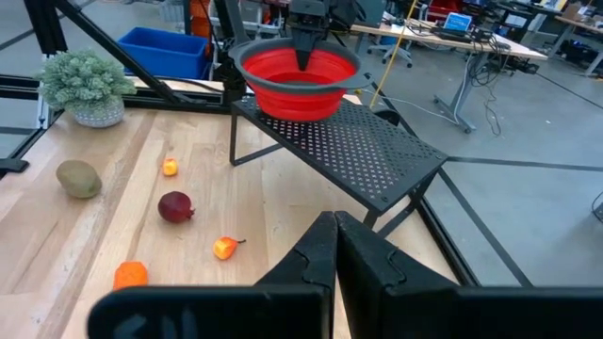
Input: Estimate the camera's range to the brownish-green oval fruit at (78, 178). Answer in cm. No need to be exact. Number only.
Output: 46
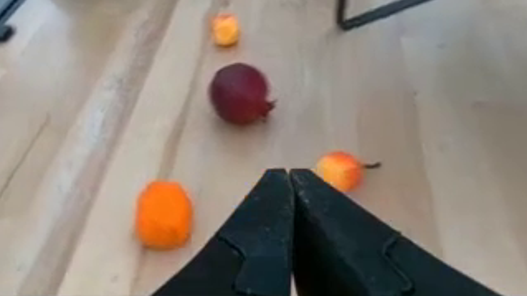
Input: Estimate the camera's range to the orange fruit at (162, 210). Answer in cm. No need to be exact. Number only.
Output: 34
